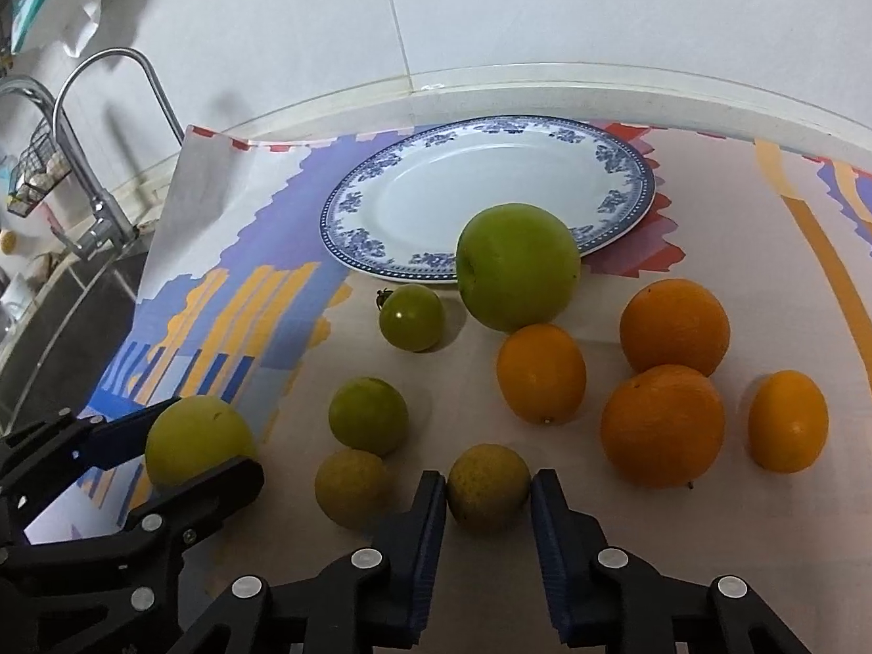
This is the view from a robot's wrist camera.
Would moving the oranges leftward in the camera view bring it horizontally closer to the small dull-yellow round fruit @ [487, 486]?
Answer: yes
If the robot kept only the left half of the image, would the oranges still be visible?
Answer: no
